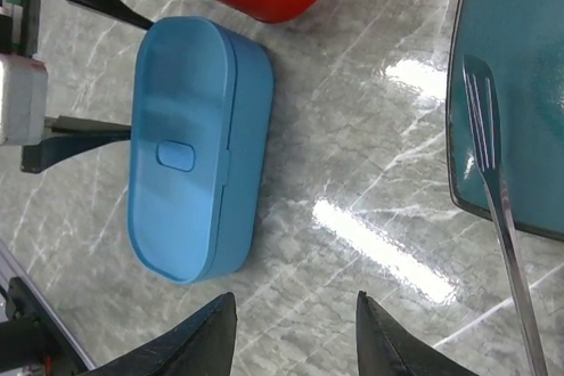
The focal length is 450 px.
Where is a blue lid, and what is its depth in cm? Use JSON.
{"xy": [185, 63], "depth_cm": 31.1}
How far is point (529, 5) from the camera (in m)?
0.214
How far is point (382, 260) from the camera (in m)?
0.292
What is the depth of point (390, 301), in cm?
29.2
